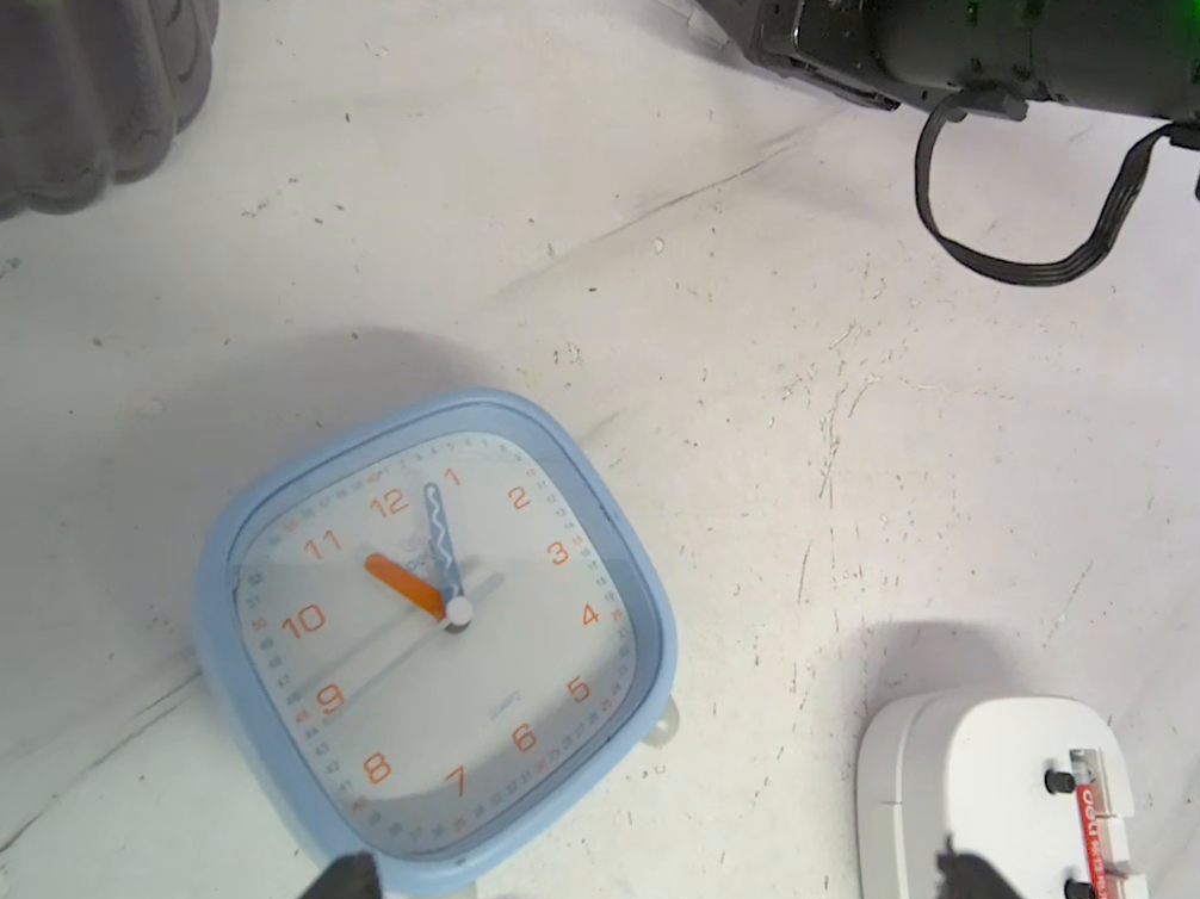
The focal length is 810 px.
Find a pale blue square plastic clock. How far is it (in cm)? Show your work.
Pixel: (437, 633)
Endpoints: (258, 772), (626, 522)
Size in the image = √((626 - 258)² + (772 - 522)²) = 445 px
Actual size ≈ 9.0 cm
Distance = focal length × actual size / size in the image = 810 × 9.0 / 445 = 16.4 cm
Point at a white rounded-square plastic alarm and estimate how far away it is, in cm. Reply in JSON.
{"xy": [993, 773], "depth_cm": 24.1}
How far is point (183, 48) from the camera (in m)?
0.185
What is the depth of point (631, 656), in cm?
19.7
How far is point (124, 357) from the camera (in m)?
0.193
